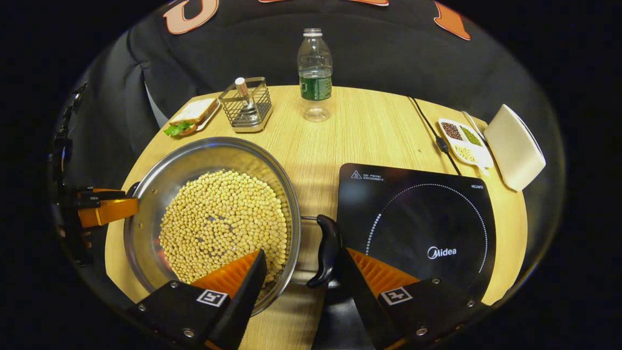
> Along the viewing direction, how far away is the spot at pixel (260, 126)? Round it.
About 12 inches.
> I want the depth gap: how far behind the spot at pixel (198, 180) is the spot at pixel (300, 144)? Round it.
About 3 inches.
> How much distance separates the camera from the spot at pixel (328, 129)? Round it.
About 13 inches.
> nearer the camera? the spot at pixel (399, 288) or the spot at pixel (256, 277)
The spot at pixel (399, 288).
